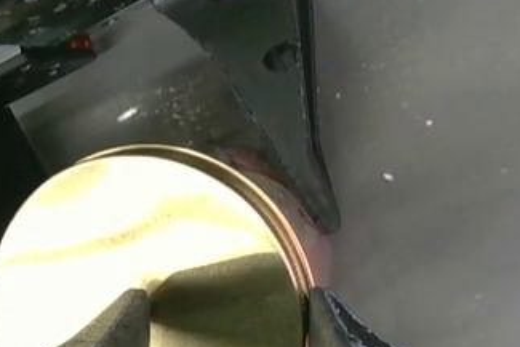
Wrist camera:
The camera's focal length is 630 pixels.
the round gold lid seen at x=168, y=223 distance from fingertips	1.0 inches
